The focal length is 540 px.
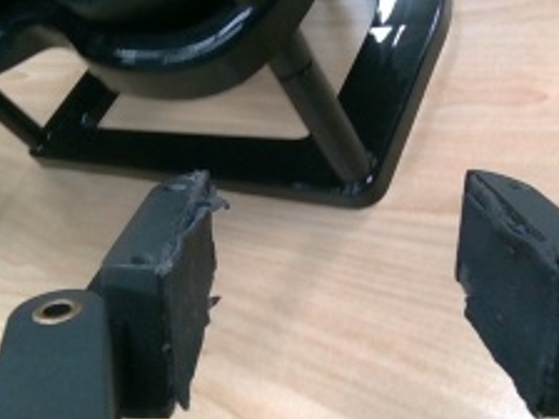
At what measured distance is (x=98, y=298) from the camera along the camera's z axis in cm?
7.2

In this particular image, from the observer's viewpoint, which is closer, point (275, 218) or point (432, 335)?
point (432, 335)

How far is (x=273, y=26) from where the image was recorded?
0.166 m

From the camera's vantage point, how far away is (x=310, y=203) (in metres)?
0.252

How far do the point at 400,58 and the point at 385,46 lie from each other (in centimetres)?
1.5

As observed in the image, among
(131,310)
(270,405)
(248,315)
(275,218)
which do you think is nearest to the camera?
(131,310)

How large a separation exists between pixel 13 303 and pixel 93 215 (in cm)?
6.5

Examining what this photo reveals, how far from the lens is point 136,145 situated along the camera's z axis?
0.326m

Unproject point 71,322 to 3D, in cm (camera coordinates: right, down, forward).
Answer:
(-2.6, 1.4, 6.8)

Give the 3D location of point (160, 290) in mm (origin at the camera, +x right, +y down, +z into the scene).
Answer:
(-16, 11, 73)

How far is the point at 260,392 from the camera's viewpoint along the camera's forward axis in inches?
8.31

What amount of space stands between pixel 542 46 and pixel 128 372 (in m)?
0.239

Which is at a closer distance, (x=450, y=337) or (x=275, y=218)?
(x=450, y=337)

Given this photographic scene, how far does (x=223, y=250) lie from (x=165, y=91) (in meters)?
0.099

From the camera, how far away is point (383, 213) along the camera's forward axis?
0.758 feet

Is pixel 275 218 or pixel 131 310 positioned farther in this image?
pixel 275 218

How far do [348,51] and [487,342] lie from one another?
23.9cm

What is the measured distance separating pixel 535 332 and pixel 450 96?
0.630 feet

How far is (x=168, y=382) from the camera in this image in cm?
7.7

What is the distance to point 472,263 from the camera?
97 millimetres

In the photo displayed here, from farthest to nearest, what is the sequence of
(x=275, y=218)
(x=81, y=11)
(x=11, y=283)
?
(x=11, y=283) > (x=275, y=218) > (x=81, y=11)

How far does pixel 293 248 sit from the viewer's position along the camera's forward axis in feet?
0.796

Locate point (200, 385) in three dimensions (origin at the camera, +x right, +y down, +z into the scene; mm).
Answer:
(-32, 72, 225)
